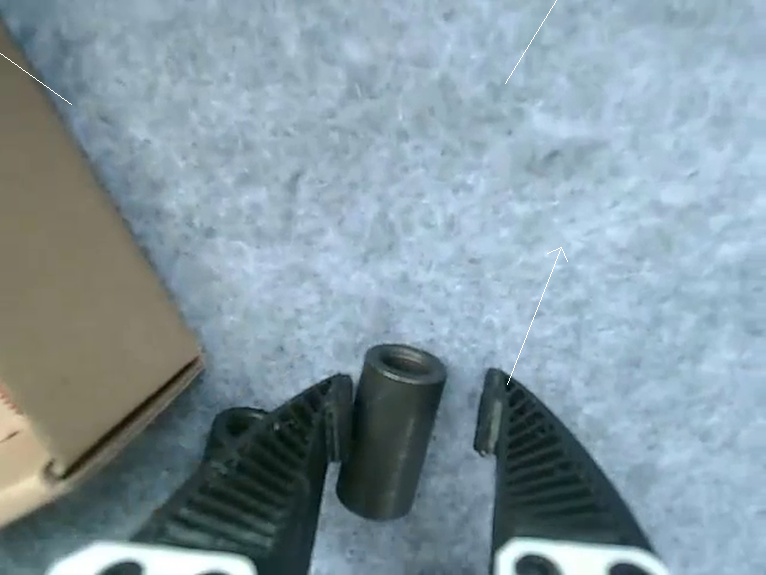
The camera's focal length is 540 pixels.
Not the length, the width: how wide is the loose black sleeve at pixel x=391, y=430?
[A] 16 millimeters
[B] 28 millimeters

[A]

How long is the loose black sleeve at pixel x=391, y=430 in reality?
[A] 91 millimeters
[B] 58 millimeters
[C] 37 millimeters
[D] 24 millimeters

[C]

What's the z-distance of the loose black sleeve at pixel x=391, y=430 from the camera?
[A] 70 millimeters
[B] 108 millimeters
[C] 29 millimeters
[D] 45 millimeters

[B]

